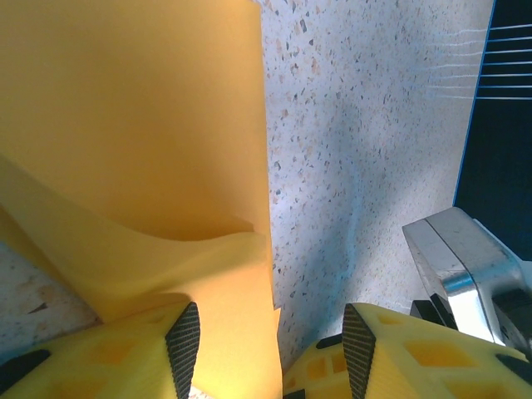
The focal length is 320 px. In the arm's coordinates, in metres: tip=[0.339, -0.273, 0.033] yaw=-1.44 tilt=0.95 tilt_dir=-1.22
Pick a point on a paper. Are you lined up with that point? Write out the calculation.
Paper: pixel (125, 125)
Going straight down, the gripper lands at: (228, 297)
Error right in the image ≈ -0.023 m
Error up in the image ≈ 0.055 m
Image right, in the arm's axes = (cos(yaw), sin(yaw)) = (cos(-1.44), sin(-1.44)) = (0.130, -0.991)
Image up, in the arm's axes = (-sin(yaw), cos(yaw)) = (0.991, 0.130)
Move = error right · image right + error up · image up = -0.023 · (0.130, -0.991) + 0.055 · (0.991, 0.130) = (0.052, 0.030) m
Goal = tip + move = (0.339, -0.273) + (0.052, 0.030) = (0.391, -0.243) m
Length of the move = √(0.052² + 0.030²) = 0.060 m
Lined up (within 0.02 m)? 0.060 ≥ 0.02, so no
